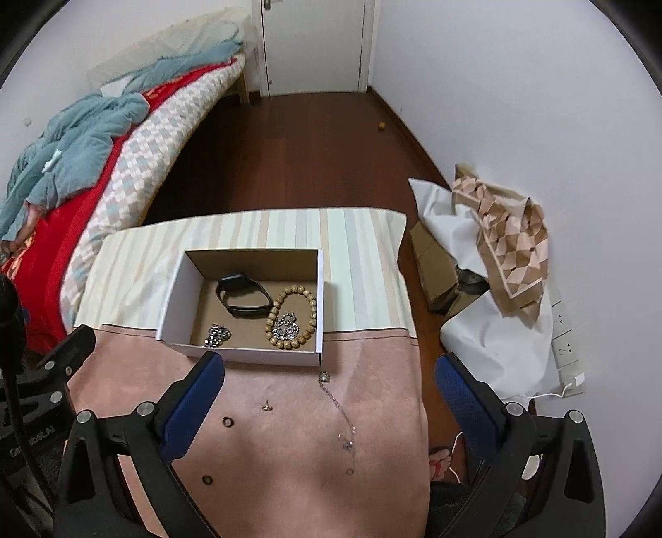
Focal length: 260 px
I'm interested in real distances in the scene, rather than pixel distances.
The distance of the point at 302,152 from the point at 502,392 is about 138.1 cm.
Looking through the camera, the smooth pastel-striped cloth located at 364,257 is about 37.2 cm away.
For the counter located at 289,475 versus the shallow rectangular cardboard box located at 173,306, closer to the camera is the counter.
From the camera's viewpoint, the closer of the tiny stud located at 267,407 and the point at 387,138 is the tiny stud located at 267,407.
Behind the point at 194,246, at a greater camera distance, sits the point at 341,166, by 83.1 cm.
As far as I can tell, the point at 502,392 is 48.7 cm from the camera.
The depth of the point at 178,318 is 27.3 cm.
